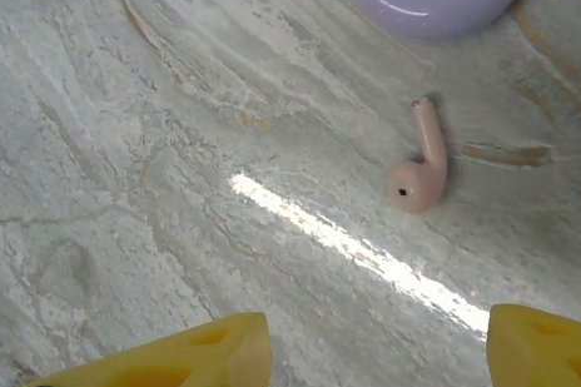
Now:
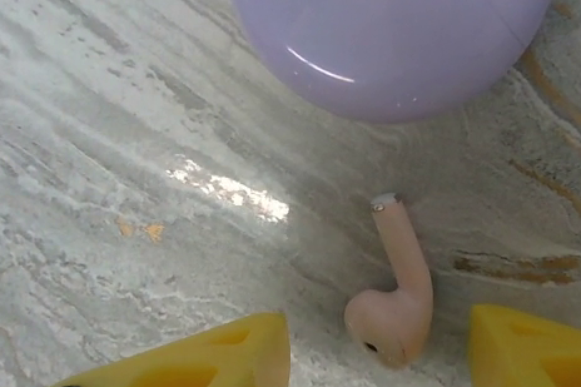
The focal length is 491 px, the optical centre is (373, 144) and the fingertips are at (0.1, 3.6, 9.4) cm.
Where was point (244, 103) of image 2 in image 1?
[337, 37]
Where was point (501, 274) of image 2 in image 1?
[494, 159]
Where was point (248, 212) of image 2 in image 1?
[330, 110]
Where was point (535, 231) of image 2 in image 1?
[518, 128]
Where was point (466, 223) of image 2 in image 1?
[473, 122]
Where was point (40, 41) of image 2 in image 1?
out of view
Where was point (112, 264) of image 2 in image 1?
[233, 146]
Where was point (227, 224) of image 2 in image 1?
[315, 119]
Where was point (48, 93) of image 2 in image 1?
[212, 27]
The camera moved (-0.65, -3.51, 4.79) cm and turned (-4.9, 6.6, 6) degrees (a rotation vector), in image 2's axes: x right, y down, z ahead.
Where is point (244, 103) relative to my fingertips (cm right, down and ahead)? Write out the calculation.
Match in image 1: (337, 37)
Lens distortion: small
With the camera's turn undone = (337, 37) rotated by (4.9, -6.6, -6) degrees = (264, -3)
Disparity in y = -3 - 103 = -106 px
Pixels from centre = -3 - 144 = -147 px
Depth = (focal length * move down - pixels from centre * move ahead) / disparity = (491 * (-3.51) - (-147) * 4.79) / (-106) = (-1723.41 - (-704.13)) / (-106) = -1019.28 / (-106) = 9.6 cm
Right of the camera = (x - centre x) * depth / focal length = (244 - 373) * 9.6 / 491 = -2.5 cm
Down from the camera = (y - centre y) * depth / focal length = (103 - 144) * 9.6 / 491 = -0.8 cm
From the fingertips = (right, down, depth) - fingertips = (-2.5, -0.8, 9.6) - (0.1, 3.6, 9.4) = (-2.6, -4.4, 0.2) cm
Would the fingertips close on that exact spot? no
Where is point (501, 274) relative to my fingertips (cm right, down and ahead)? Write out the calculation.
Match in image 1: (494, 159)
Lens distortion: small
With the camera's turn undone = (494, 159) rotated by (4.9, -6.6, -6) degrees = (434, 108)
Disparity in y = 108 - 274 = -166 px
Pixels from centre = 108 - 144 = -36 px
Depth = (focal length * move down - pixels from centre * move ahead) / disparity = (491 * (-3.51) - (-36) * 4.79) / (-166) = (-1723.41 - (-172.44)) / (-166) = -1550.97 / (-166) = 9.3 cm
Right of the camera = (x - centre x) * depth / focal length = (501 - 373) * 9.3 / 491 = 2.4 cm
Down from the camera = (y - centre y) * depth / focal length = (274 - 144) * 9.3 / 491 = 2.5 cm
From the fingertips = (right, down, depth) - fingertips = (2.4, 2.5, 9.3) - (0.1, 3.6, 9.4) = (2.3, -1.1, -0.1) cm
Would the fingertips close on that exact spot? maybe
